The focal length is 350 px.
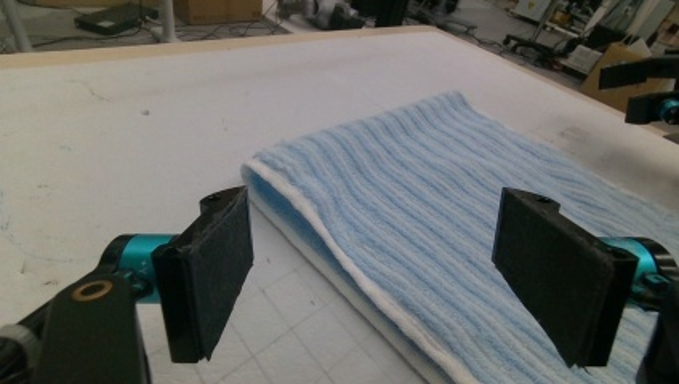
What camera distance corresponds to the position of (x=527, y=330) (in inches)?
7.00

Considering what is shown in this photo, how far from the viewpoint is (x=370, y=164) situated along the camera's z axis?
0.26m

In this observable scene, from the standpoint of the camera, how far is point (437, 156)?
28.9cm

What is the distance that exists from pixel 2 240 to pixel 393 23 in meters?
1.46

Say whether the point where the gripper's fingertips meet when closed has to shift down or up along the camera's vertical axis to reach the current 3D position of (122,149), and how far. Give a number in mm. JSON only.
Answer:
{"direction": "up", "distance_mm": 34}

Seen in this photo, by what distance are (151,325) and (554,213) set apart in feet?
0.46

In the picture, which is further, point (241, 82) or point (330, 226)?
point (241, 82)

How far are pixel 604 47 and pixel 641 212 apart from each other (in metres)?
3.38

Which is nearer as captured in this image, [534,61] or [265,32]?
[265,32]

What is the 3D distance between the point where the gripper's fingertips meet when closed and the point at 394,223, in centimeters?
10.8

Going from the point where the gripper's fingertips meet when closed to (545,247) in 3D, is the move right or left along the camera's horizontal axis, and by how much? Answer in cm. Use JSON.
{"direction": "right", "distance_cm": 3.8}

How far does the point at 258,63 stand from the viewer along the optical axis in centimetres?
35.8

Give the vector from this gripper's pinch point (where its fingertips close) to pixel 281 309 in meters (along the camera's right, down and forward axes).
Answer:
(-0.036, 0.046, 0.045)

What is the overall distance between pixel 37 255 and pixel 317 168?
14.8 centimetres

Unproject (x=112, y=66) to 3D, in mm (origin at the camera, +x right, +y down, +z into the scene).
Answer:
(-193, -107, 294)

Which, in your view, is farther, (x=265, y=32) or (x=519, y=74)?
(x=265, y=32)

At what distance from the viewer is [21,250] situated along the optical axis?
0.15 metres

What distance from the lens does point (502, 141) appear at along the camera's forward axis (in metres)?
0.33

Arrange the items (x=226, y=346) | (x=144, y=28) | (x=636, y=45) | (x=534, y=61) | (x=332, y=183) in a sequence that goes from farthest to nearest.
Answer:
(x=534, y=61) → (x=636, y=45) → (x=144, y=28) → (x=332, y=183) → (x=226, y=346)

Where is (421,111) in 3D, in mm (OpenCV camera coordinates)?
(77, -76, 326)

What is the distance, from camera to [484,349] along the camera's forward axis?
0.539 ft

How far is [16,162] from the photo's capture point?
0.19m

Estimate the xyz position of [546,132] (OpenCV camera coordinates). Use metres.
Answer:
(0.225, -0.065, 0.376)

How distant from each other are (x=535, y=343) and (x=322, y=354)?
0.11 meters

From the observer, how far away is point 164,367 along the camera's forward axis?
0.13 metres

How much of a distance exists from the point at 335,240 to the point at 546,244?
0.414ft

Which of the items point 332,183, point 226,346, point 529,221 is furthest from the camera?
point 332,183
